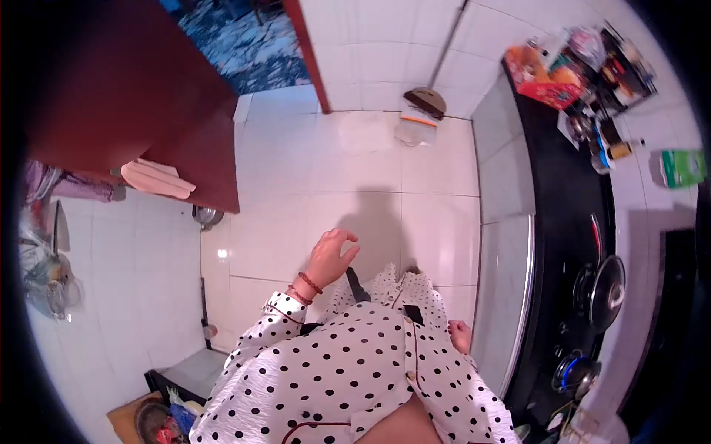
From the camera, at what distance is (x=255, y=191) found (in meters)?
1.422

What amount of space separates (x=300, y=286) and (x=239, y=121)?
5.366 feet

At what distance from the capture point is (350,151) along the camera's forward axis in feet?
4.534

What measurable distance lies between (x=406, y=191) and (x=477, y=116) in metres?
0.718

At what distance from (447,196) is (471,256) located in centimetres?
41.9

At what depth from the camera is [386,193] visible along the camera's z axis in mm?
1401

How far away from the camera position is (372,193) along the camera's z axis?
140.5 cm

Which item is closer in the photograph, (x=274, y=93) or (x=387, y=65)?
(x=387, y=65)

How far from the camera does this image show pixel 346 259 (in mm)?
440

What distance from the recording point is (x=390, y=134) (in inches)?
54.08

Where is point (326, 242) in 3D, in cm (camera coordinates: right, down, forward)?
(-7.9, 1.7, 43.6)

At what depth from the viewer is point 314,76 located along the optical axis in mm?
1008

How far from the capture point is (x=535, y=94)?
62.5cm

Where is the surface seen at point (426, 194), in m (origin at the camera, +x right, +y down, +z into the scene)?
(0.377, -0.248, 1.399)

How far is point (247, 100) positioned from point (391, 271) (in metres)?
1.737

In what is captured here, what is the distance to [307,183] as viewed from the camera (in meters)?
1.415

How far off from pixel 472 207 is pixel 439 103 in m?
0.709

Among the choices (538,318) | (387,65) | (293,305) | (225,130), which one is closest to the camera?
(293,305)

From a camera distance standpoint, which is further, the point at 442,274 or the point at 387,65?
the point at 442,274

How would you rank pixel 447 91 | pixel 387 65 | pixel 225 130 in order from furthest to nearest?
pixel 225 130 → pixel 447 91 → pixel 387 65

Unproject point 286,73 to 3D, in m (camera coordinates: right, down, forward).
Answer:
(-0.658, -1.309, 1.433)

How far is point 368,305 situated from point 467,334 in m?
0.419

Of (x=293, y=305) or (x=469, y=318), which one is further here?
(x=469, y=318)
